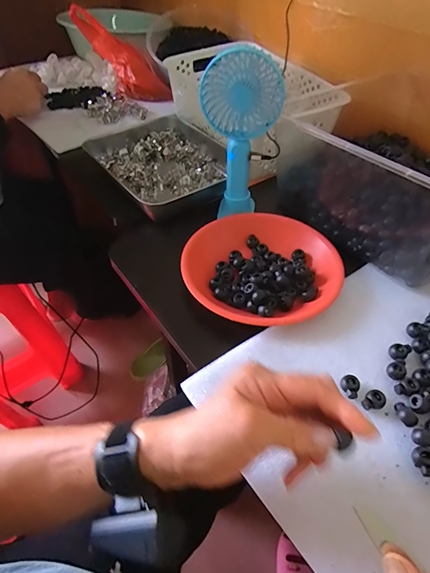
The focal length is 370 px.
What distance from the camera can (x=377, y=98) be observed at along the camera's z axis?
664 mm

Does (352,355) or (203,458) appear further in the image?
(352,355)

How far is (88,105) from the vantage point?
0.803 metres

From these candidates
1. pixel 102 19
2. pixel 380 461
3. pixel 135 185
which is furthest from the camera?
pixel 102 19

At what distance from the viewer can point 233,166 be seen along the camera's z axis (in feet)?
1.661

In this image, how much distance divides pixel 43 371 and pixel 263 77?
37.38 inches

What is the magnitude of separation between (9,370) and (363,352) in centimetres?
94.7

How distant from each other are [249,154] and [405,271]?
0.248 metres

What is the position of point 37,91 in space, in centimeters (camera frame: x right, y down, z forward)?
(-37.6, -41.3, 77.5)

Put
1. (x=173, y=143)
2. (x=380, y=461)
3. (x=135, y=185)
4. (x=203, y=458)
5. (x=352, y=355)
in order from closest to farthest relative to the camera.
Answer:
(x=203, y=458) < (x=380, y=461) < (x=352, y=355) < (x=135, y=185) < (x=173, y=143)

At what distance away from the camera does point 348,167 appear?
52.5 cm

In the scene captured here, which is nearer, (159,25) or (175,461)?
(175,461)

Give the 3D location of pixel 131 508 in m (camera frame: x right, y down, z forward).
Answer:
(-0.061, 0.163, 0.269)

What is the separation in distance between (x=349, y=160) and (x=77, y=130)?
1.865ft

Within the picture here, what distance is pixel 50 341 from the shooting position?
101.2 cm

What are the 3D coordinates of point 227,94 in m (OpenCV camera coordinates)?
(0.016, -0.237, 0.453)

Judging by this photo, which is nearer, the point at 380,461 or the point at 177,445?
the point at 177,445

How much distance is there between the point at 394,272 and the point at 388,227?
0.190ft

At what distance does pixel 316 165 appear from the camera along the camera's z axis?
0.565 meters

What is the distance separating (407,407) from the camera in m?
0.337

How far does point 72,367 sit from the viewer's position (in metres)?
1.121

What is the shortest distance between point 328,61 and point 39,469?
91.7 cm

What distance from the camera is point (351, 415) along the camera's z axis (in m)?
0.253
